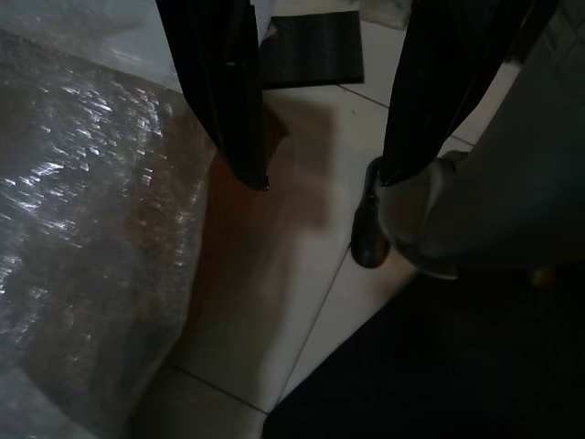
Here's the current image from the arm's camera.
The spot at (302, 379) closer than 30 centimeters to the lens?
no
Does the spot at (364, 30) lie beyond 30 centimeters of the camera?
yes
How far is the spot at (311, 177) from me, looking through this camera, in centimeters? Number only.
60.1
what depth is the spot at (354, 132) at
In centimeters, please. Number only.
60.8
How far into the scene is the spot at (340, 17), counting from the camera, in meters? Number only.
0.607
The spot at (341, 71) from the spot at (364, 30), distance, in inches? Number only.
3.3
